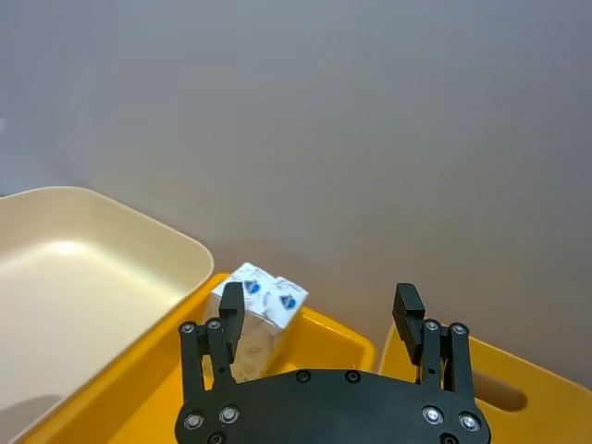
So how far away from us is the spot at (267, 109) in this picture?

Approx. 332 millimeters.

How far into the scene is the spot at (564, 334), counting from the camera?

Approx. 305 millimeters.

distance camera the cartons seen at (268, 301)

Approx. 320 millimeters.

distance camera the spot at (362, 140)

Approx. 310 millimeters.

From this vantage point, how far off is the spot at (88, 308)?

Approx. 389 millimeters.

The spot at (442, 246) or the spot at (125, 314), which one's closer?

The spot at (442, 246).

What's the distance from my viewpoint to the spot at (78, 241)?

Approx. 462 millimeters.

